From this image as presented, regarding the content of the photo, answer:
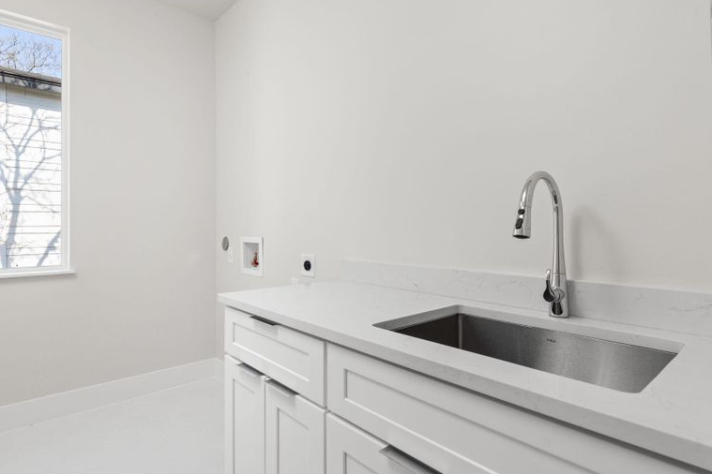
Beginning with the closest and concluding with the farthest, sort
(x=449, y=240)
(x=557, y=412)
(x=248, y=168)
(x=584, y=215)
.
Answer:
(x=557, y=412), (x=584, y=215), (x=449, y=240), (x=248, y=168)

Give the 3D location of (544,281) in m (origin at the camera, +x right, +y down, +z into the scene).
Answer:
(0.56, 0.13, 1.30)

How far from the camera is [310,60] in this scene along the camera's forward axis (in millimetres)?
2193

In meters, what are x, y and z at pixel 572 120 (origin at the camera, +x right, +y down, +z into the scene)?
(0.62, -0.34, 1.26)

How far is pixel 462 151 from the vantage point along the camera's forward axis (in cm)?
153

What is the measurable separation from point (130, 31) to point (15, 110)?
34.0 inches

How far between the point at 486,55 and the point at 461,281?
2.53ft

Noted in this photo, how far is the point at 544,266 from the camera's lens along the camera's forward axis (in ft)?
4.33

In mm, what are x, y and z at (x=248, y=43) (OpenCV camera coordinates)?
(-699, -1252, 2724)

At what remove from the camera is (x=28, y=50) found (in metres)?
2.42

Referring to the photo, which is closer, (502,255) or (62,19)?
(502,255)

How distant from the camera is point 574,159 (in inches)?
49.7

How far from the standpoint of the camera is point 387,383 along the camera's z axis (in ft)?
3.15

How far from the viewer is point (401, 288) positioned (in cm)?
172

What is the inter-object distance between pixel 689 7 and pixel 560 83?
1.03ft

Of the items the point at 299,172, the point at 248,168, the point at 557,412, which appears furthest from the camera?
the point at 248,168

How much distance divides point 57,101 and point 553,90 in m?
2.73

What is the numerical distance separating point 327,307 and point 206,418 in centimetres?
163

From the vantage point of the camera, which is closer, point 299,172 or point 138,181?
point 299,172

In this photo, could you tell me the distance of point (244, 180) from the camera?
2.79 m

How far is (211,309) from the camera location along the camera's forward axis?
3.15 metres

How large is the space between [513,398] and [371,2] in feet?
5.64
